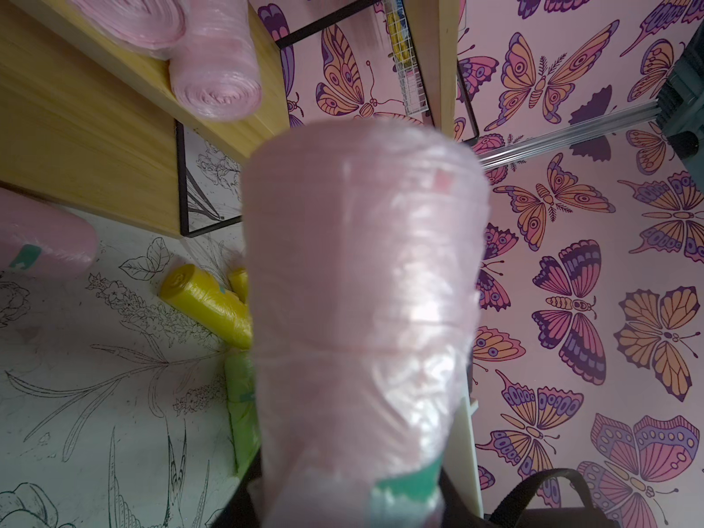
Pixel (515, 341) is at a depth of 0.740m.
The range from the camera to pixel (691, 407) is 0.610m.
Looking through the camera, pixel (69, 313) is about 0.253m away.
Measured point to point, pixel (148, 500) and pixel (346, 104) are 0.719m apart.
From where the picture was taken, pixel (346, 104) is about 0.689m away.
